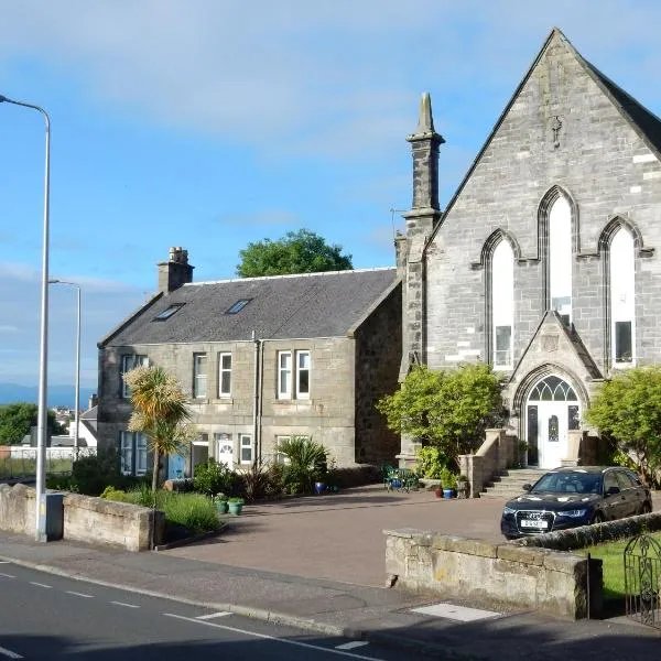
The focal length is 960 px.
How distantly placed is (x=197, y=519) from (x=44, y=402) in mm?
4385

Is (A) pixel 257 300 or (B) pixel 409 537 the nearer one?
(B) pixel 409 537

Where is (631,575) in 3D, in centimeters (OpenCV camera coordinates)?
(411, 334, 1311)

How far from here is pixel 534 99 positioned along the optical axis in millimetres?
32062

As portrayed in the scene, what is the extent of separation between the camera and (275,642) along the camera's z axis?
11.5 metres

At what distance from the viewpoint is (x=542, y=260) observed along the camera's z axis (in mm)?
31312

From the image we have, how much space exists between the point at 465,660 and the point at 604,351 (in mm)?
20831

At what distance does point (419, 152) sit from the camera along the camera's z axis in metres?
34.5

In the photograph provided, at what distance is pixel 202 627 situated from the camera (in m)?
12.4

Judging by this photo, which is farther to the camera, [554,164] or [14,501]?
[554,164]

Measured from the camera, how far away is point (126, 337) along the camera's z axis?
43125 millimetres

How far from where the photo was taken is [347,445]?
3500 cm

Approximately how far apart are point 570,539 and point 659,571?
1.89 m

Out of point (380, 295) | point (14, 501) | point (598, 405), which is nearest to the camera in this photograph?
point (14, 501)

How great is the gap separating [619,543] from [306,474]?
1518 cm

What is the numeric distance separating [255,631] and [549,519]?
757cm

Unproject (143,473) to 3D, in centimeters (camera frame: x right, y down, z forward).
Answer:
(-791, 605, 4072)

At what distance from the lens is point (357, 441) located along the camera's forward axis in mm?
35062

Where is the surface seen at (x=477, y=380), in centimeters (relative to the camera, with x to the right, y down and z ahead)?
(479, 163, 3131)

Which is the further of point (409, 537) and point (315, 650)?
point (409, 537)

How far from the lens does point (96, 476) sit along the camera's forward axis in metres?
29.2

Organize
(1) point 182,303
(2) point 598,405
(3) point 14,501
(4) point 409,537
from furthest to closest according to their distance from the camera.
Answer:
(1) point 182,303 > (2) point 598,405 > (3) point 14,501 > (4) point 409,537

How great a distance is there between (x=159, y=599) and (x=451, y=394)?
18116 mm
